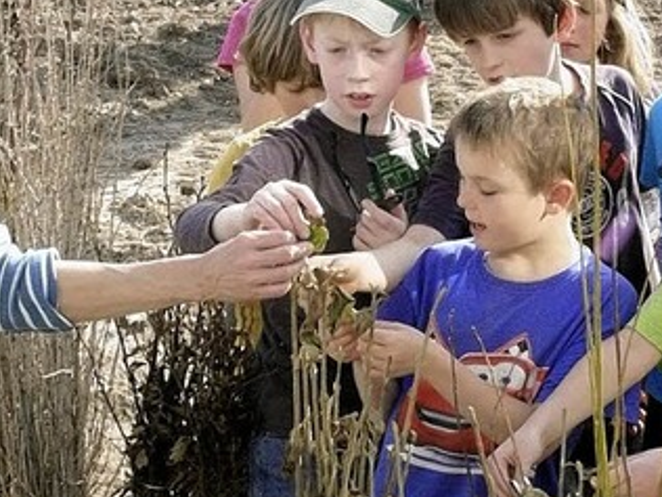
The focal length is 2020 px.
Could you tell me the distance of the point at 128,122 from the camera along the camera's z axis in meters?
7.57

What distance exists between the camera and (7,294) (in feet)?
9.07

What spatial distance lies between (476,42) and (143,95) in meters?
4.45

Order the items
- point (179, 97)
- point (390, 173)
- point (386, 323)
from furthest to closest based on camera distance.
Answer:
point (179, 97) → point (390, 173) → point (386, 323)

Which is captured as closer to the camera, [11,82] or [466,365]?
[466,365]

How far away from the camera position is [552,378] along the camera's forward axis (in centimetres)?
308

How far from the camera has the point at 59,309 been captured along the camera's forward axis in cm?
280

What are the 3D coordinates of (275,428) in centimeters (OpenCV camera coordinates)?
(-10, 33, 369)

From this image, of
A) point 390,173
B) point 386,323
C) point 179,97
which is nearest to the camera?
point 386,323

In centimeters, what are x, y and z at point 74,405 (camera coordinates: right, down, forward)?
(-49, 30, 390)

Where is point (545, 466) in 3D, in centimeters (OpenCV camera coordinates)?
(34, 34, 317)

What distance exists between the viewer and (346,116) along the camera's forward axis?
3.49m

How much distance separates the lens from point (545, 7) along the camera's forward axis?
11.6 ft

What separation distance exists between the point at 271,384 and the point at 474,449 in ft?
2.06

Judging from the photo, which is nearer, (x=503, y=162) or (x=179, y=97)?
(x=503, y=162)

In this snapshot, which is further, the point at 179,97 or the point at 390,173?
the point at 179,97

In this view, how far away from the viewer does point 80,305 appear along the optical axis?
2.80 metres

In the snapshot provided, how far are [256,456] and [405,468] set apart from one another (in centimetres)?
109

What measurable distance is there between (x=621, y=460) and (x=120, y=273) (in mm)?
738

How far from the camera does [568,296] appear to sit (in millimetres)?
3107

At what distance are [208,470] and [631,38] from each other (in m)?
1.15

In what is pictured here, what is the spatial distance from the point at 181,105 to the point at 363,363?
202 inches

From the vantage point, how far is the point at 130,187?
269 inches
